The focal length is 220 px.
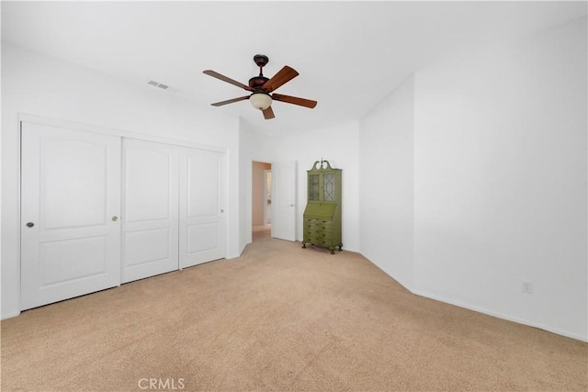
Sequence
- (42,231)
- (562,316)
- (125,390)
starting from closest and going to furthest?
(125,390)
(562,316)
(42,231)

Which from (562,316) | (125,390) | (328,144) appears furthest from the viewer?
(328,144)

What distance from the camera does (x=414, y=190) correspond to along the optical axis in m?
2.78

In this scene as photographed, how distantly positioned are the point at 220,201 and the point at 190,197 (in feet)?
1.79

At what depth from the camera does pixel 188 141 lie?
11.5 ft

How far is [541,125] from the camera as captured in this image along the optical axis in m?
2.05

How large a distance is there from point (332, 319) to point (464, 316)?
1.37m

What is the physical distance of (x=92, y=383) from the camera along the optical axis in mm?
1437

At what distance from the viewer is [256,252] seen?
4.51m

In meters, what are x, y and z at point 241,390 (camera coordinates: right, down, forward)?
(-0.34, 1.25, 1.39)

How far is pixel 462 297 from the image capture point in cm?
243

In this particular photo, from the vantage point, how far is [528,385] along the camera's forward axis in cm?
143

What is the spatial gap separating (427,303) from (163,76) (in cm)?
425

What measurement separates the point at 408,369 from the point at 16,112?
423cm

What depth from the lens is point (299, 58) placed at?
243 cm

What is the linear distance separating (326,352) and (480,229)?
6.71ft

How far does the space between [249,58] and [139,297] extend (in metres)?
3.06

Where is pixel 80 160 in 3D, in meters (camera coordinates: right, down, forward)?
(-2.54, -0.43, 2.59)

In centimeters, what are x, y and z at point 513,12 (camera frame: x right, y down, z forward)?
(187, -157, 185)

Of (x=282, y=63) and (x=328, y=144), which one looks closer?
(x=282, y=63)

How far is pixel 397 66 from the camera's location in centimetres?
263

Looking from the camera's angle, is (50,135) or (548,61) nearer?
(548,61)

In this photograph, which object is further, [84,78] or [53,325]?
[84,78]
